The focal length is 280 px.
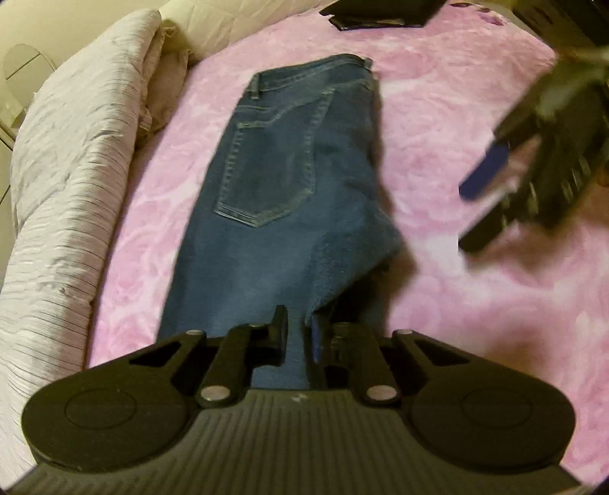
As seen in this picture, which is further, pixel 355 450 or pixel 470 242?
pixel 470 242

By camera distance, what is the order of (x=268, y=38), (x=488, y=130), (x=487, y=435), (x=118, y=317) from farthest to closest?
1. (x=268, y=38)
2. (x=118, y=317)
3. (x=488, y=130)
4. (x=487, y=435)

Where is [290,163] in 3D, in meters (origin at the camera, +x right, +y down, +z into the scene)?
(-0.010, -0.086, 0.294)

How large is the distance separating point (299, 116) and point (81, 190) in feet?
1.370

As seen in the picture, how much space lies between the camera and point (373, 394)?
0.060m

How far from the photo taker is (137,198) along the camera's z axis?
0.474 meters

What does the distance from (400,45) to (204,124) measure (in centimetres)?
39.8

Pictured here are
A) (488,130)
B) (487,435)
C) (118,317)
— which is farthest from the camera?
(118,317)

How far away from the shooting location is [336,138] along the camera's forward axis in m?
0.270

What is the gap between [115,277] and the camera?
15.15 inches

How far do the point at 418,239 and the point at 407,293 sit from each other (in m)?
0.048

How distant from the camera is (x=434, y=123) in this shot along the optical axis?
10.91 inches

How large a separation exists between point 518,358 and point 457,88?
12.58 inches

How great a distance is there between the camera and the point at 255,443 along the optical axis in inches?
1.82

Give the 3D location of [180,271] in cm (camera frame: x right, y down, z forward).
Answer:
(-13.2, 2.9, 29.6)

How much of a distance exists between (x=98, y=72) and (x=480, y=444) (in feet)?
2.678

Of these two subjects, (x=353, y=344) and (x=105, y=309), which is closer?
(x=353, y=344)

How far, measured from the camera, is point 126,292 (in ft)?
1.163

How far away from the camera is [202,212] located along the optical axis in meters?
0.321

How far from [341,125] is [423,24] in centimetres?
38.3

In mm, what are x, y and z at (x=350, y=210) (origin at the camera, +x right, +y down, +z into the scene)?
(39, -28, 222)

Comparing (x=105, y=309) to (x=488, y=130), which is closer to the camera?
(x=488, y=130)

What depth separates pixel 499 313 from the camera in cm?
16.9
